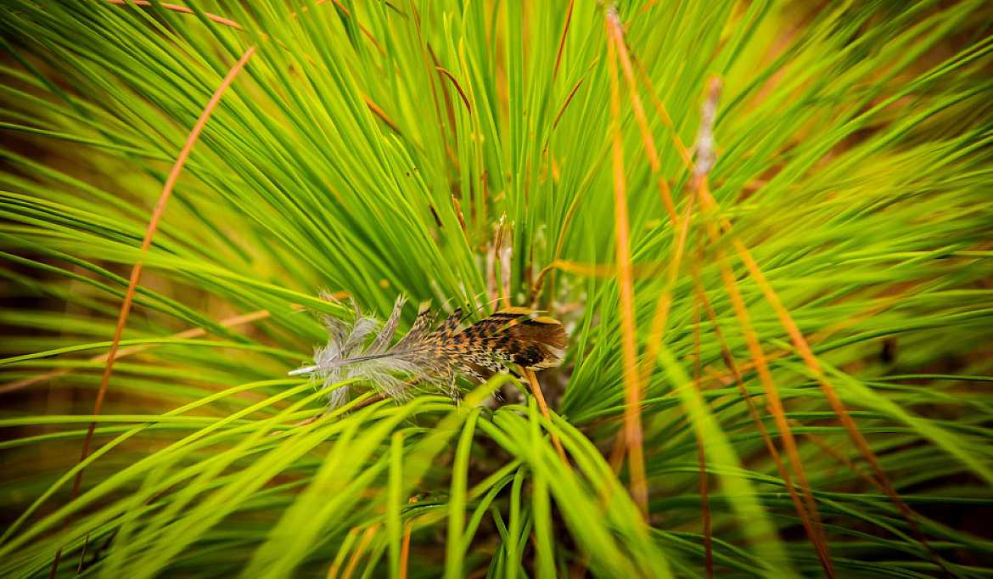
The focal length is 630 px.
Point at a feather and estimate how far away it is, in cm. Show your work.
Location: (431, 350)
Endpoints: (290, 373), (564, 335)
Span in pixels = √((564 - 290)² + (373 - 335)²) = 277 px
Actual span ≈ 8.1 cm
Depth = focal length × actual span / span in pixels = 630 × 8.1 / 277 = 18.4 cm
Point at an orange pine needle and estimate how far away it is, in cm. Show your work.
Location: (626, 300)
Endpoints: (611, 10), (647, 519)
Span in pixels = √((647 - 611)² + (519 - 10)²) = 510 px
Actual span ≈ 11.5 cm
Depth = focal length × actual span / span in pixels = 630 × 11.5 / 510 = 14.2 cm
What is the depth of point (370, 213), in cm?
20.5
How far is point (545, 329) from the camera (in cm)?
17.9
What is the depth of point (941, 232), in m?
0.171
